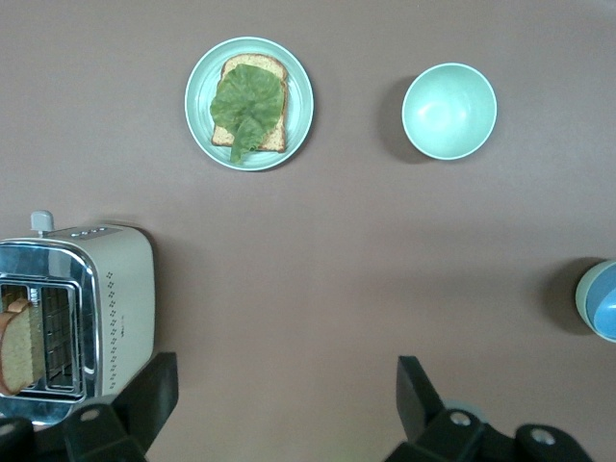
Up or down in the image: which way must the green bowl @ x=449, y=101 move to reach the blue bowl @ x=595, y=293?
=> Down
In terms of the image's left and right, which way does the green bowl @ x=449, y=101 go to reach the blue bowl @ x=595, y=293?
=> Right
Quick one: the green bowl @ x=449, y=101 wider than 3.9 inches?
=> Yes
